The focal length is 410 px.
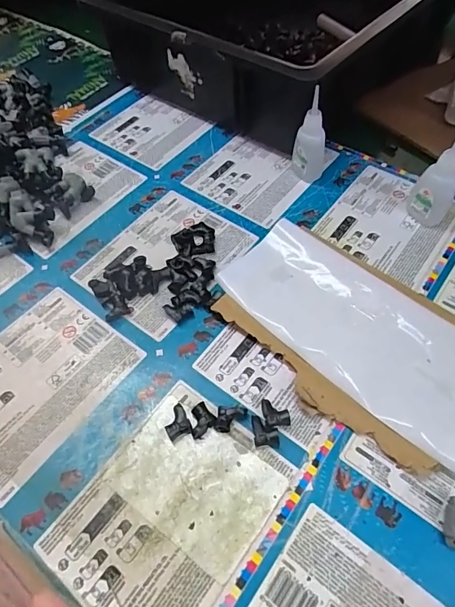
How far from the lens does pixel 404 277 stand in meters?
0.34

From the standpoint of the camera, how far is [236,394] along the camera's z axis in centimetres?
29.0

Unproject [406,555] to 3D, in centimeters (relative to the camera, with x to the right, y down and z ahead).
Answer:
(10.2, 14.3, 23.1)

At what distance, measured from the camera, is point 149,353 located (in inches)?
12.16

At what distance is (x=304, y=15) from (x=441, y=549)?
0.65 m

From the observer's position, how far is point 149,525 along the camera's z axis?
24.7 centimetres

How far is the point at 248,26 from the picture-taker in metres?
0.57

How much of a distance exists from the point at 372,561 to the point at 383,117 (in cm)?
42.8

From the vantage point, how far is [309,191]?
0.40 meters

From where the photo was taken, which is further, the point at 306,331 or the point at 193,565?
the point at 306,331

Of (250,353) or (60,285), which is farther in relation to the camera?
(60,285)

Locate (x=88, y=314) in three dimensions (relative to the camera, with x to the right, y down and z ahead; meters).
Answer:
(-0.113, 0.009, 0.331)

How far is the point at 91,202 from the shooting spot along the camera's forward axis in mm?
400

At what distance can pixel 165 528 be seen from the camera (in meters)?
0.24

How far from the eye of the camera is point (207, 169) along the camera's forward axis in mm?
421

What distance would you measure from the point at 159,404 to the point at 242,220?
0.612 feet

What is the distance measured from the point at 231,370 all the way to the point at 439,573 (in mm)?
170

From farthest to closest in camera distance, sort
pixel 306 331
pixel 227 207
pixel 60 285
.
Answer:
pixel 227 207 > pixel 60 285 > pixel 306 331

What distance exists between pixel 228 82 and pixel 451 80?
286 mm

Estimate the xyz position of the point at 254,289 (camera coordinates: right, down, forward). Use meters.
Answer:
(0.022, -0.011, 0.323)

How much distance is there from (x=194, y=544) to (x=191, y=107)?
432 mm

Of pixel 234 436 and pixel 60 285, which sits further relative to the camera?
pixel 60 285

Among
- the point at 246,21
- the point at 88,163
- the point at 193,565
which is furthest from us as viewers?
the point at 246,21
